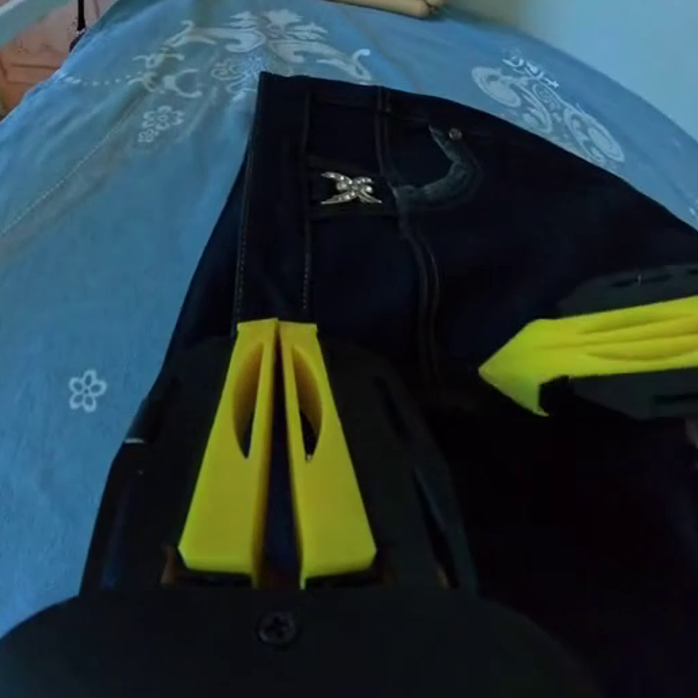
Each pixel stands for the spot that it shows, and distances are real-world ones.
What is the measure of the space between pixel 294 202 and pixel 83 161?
17.7cm

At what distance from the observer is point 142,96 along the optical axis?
0.26 meters

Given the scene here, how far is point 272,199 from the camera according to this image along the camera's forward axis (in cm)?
21.2

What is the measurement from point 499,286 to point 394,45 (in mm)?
377

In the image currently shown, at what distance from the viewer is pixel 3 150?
8.20 inches

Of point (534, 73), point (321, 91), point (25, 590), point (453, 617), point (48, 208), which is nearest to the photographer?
point (453, 617)

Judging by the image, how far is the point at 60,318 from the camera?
0.578 ft

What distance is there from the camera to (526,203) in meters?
0.29

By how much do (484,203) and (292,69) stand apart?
0.24m

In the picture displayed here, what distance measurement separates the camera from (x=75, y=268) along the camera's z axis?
190 mm

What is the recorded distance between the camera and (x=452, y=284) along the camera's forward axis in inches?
8.68

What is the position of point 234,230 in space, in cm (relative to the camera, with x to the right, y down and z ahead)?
(-6.5, -6.9, 20.7)

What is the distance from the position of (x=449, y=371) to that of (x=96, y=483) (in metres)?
0.19

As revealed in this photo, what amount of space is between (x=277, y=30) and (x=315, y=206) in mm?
333

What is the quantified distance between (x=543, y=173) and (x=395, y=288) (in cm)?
22.8

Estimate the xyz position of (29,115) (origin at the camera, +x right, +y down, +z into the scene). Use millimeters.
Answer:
(-289, -223, 228)

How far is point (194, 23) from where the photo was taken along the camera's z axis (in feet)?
1.09

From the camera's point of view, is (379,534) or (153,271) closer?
(379,534)

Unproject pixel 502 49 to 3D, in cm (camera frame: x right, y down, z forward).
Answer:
(26.6, -46.3, 47.1)

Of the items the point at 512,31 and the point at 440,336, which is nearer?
the point at 440,336

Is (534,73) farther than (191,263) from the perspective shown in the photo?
Yes

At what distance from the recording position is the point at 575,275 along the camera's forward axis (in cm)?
25.8

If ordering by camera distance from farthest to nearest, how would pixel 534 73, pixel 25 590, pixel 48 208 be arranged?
1. pixel 534 73
2. pixel 48 208
3. pixel 25 590
